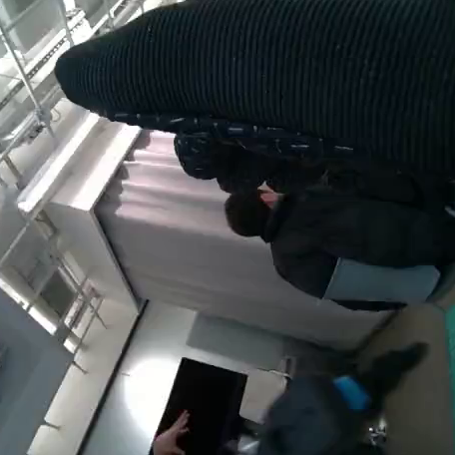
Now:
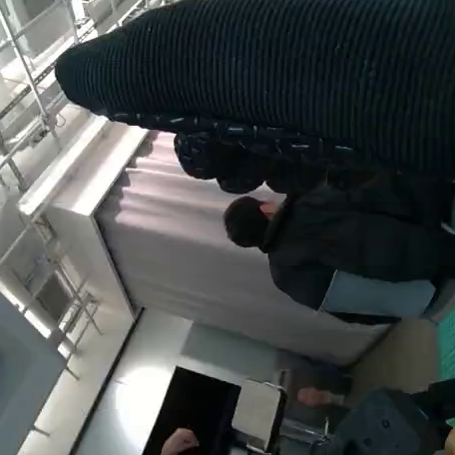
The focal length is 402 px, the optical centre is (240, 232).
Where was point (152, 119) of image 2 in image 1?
on the gripper
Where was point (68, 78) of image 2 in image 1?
on the gripper
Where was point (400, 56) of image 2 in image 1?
on the gripper
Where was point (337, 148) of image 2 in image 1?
on the gripper
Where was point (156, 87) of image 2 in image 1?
on the gripper
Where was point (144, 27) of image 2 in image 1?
on the gripper
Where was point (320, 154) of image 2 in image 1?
on the gripper
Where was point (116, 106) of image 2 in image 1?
on the gripper
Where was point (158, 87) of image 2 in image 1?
on the gripper
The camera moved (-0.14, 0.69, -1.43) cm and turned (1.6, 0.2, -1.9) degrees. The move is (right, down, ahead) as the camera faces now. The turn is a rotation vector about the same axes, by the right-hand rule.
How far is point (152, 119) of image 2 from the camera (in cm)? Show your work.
Same point in image 1: it moves with the camera, so can't triangulate
Depth ≈ 7.7 cm
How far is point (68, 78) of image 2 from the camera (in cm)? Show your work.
Same point in image 1: it moves with the camera, so can't triangulate
Depth ≈ 8.0 cm
